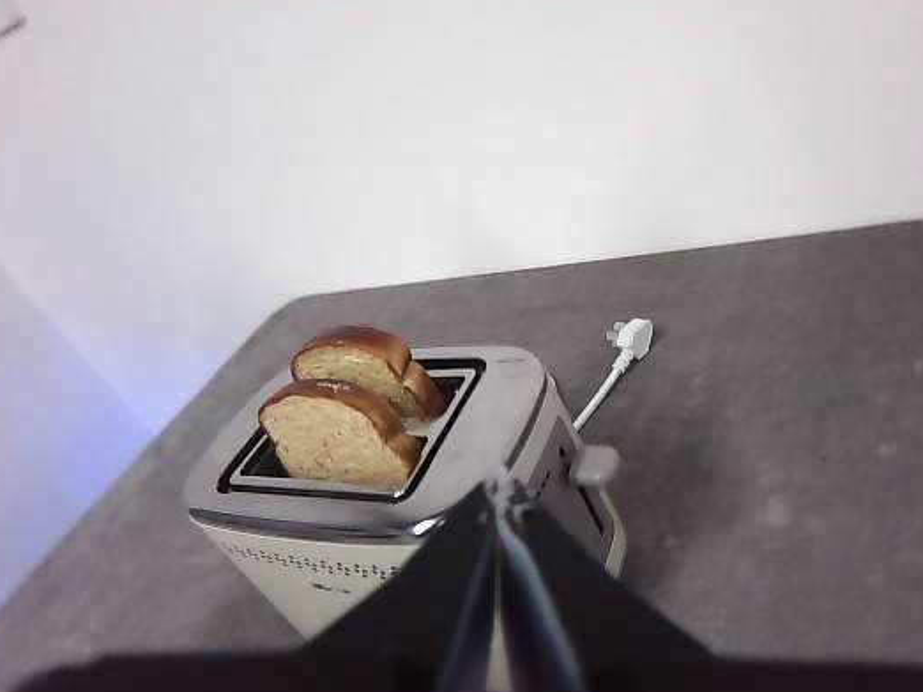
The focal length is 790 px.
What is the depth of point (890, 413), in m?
0.577
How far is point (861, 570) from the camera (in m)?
0.494
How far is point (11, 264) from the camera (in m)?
1.448
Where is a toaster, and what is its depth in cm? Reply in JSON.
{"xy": [315, 544], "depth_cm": 46.1}
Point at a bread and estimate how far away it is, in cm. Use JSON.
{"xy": [335, 430], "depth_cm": 47.6}
